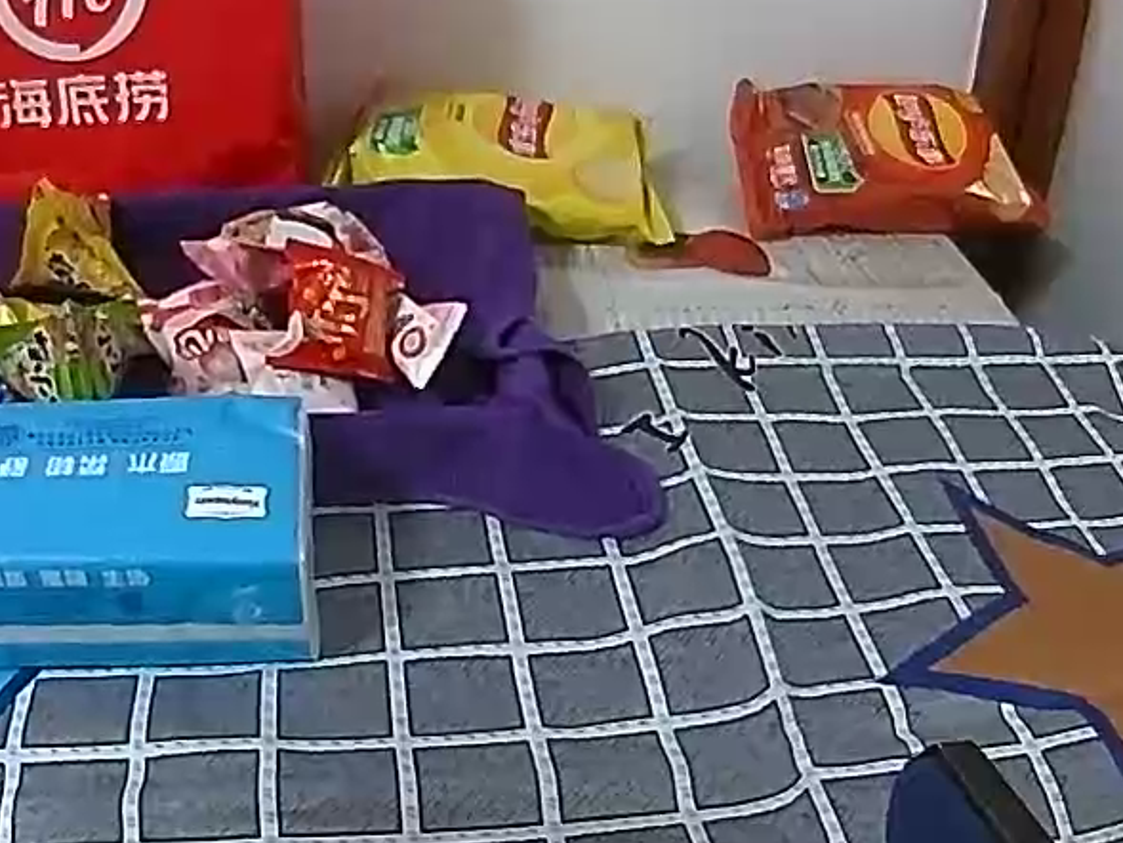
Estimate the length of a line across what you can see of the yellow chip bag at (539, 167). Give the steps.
Real size ~ 16.6 cm
Edges: (348, 141), (649, 183)
Size in the image = sqrt((649 - 348)**2 + (183 - 141)**2) = 304 px
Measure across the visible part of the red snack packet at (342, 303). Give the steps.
Real size ~ 5.4 cm
Edges: (339, 374), (345, 252)
Size in the image = sqrt((345 - 339)**2 + (374 - 252)**2) = 122 px
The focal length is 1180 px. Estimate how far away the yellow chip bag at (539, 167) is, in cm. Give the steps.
Depth = focal length * real size / size in the image = 1180 * 16.6 / 304 = 64.4 cm
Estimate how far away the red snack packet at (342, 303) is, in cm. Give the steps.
Depth = focal length * real size / size in the image = 1180 * 5.4 / 122 = 52.2 cm
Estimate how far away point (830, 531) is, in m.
0.440
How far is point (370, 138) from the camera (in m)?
0.632
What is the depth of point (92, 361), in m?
0.459
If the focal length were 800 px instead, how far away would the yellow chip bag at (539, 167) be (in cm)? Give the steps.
Depth = focal length * real size / size in the image = 800 * 16.6 / 304 = 43.7 cm
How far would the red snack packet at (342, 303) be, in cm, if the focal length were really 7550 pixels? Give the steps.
Depth = focal length * real size / size in the image = 7550 * 5.4 / 122 = 334.2 cm
